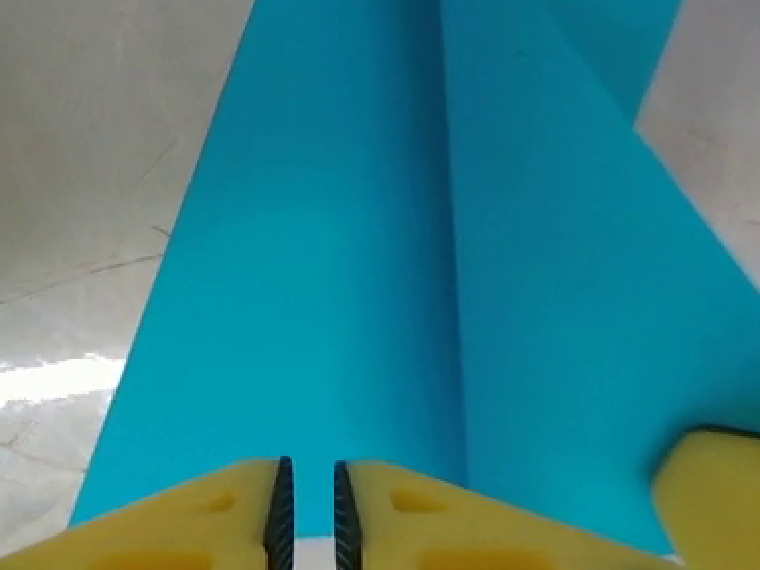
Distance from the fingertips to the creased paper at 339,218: six centimetres.
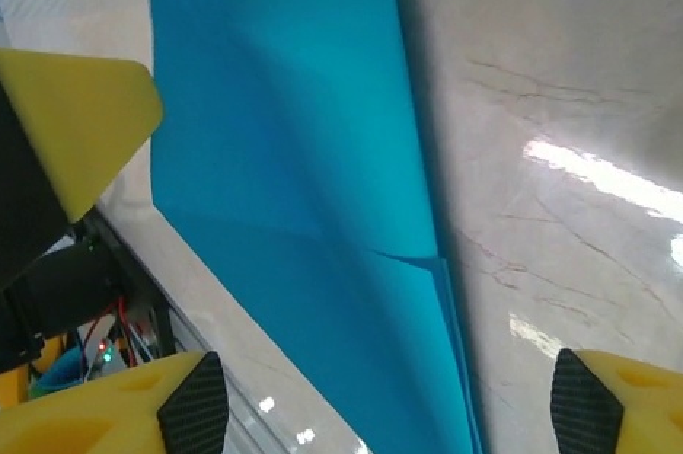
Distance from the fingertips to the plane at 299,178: nine centimetres.
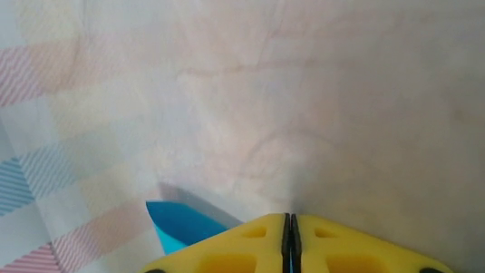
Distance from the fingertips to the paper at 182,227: five centimetres.
